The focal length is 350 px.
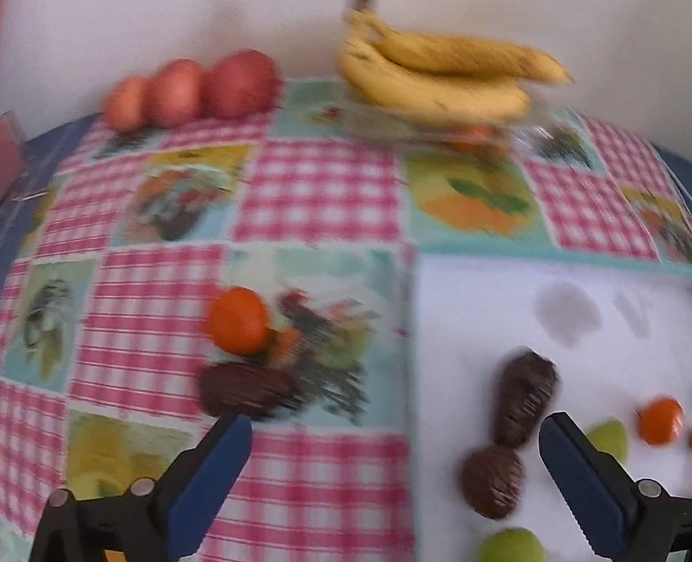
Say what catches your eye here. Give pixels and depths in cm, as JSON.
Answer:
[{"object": "round dark brown fruit", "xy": [492, 479], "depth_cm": 13.9}, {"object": "white tray", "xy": [472, 309], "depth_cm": 21.1}]

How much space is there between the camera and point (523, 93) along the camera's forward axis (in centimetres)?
25.6

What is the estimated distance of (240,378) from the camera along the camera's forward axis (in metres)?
0.176

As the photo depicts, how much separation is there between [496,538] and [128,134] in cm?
51.2

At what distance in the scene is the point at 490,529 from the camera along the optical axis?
146 mm

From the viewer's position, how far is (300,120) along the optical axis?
1.076 ft

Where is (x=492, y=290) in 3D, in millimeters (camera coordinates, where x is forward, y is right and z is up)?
(217, 97, -5)

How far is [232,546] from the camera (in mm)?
150

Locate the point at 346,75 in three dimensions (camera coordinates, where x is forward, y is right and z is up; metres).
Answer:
(0.240, -0.005, 0.161)

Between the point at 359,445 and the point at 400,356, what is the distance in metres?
0.059

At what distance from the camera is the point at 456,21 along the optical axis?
0.299 metres

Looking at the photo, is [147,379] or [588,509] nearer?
[588,509]

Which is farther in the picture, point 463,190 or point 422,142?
point 422,142

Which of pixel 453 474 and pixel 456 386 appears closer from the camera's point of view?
pixel 453 474

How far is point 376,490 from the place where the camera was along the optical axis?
167 mm

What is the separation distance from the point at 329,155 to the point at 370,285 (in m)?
0.135

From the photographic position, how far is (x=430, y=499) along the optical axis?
15.9 centimetres

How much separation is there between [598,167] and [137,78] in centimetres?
54.8
